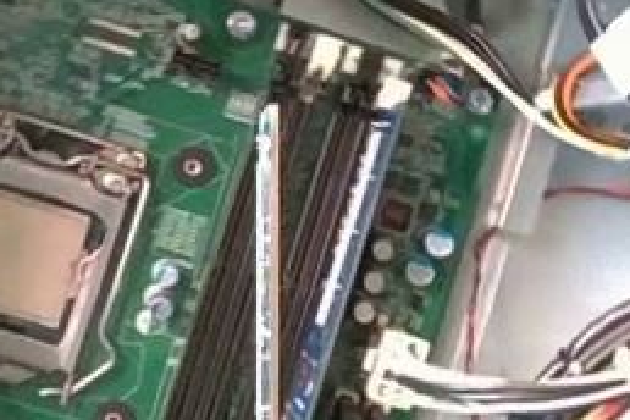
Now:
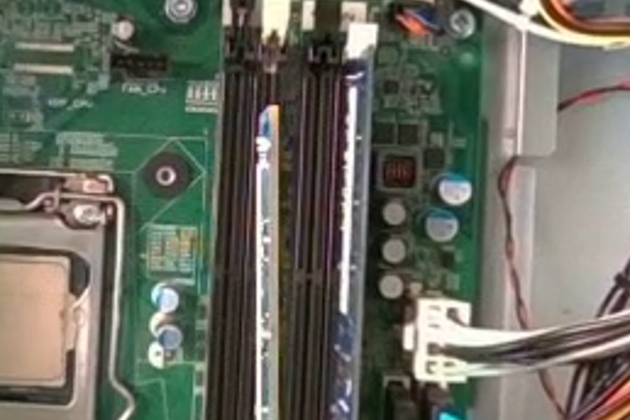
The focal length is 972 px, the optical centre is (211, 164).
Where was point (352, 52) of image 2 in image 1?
[383, 102]
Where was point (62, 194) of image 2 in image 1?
[98, 160]
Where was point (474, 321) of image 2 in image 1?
[429, 359]
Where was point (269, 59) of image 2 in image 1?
[309, 90]
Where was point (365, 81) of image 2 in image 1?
[389, 131]
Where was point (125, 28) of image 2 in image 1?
[192, 30]
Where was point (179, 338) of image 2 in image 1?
[168, 312]
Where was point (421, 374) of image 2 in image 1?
[372, 394]
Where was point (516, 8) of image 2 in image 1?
[531, 100]
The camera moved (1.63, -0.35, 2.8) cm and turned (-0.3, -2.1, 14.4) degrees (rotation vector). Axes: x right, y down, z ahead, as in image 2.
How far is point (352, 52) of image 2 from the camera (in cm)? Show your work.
Same point in image 1: (383, 102)
Lens distortion: small
With the camera's turn undone = (383, 102) rotated by (0.3, 2.1, -14.4) degrees = (398, 51)
Shift in x = 398 - 352 = 46 px
Pixels from centre = 398 - 211 = 187 px
Depth = (focal length * move right - pixels from centre * move ahead) / shift = (972 * 1.63 - 187 * 2.8) / 46 = (1584.36 - 523.6) / 46 = 1060.76 / 46 = 23.1 cm
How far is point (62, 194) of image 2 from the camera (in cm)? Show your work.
Same point in image 1: (98, 160)
Lens distortion: small
With the camera's turn undone = (98, 160) rotated by (0.3, 2.1, -14.4) degrees = (136, 179)
Shift in x = 136 - 62 = 74 px
Pixels from centre = 136 - 211 = -75 px
Depth = (focal length * move right - pixels from centre * move ahead) / shift = (972 * 1.63 - (-75) * 2.8) / 74 = (1584.36 - (-210)) / 74 = 1794.36 / 74 = 24.2 cm
